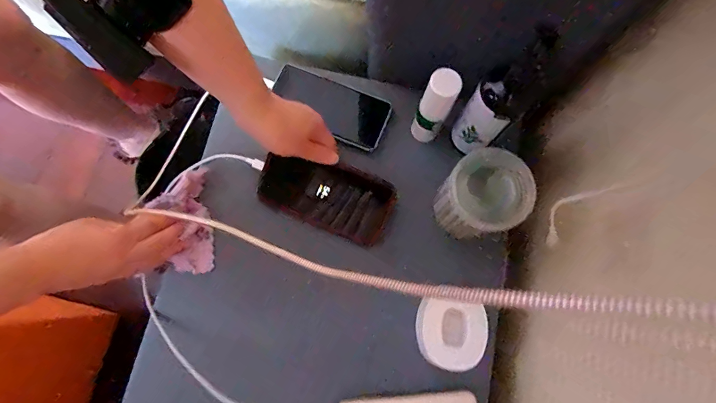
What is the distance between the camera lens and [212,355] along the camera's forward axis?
445 mm

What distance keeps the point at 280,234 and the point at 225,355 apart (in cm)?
15.5

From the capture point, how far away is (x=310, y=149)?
16.89 inches

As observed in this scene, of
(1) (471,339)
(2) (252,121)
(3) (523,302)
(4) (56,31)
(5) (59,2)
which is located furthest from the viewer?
(4) (56,31)

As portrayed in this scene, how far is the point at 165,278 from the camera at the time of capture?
46.0cm

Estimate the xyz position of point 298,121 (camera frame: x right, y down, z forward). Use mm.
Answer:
(-63, -86, 404)

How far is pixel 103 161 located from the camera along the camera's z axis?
3.362ft

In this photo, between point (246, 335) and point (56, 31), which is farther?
point (56, 31)

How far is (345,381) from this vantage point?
44.8 centimetres

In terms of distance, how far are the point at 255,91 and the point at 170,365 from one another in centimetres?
35.3

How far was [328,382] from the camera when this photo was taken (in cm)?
44.8

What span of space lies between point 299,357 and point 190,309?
144 millimetres

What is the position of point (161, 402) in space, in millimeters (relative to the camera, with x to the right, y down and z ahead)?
(-234, 239, 449)

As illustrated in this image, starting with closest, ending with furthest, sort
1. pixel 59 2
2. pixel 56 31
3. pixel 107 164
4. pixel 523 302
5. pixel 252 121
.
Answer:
pixel 523 302 < pixel 59 2 < pixel 252 121 < pixel 56 31 < pixel 107 164

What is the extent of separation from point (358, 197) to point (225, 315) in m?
0.220

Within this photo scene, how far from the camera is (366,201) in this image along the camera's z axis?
463mm

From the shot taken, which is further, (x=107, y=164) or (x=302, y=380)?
(x=107, y=164)

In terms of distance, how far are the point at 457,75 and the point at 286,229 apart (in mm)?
269

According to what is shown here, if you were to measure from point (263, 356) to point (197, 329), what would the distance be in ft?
0.279

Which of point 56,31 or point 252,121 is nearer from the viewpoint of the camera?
point 252,121

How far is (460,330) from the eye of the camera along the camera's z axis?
1.419ft

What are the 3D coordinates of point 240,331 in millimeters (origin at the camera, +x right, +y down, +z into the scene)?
(-144, 159, 462)

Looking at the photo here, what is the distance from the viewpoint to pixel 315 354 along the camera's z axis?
1.516 feet
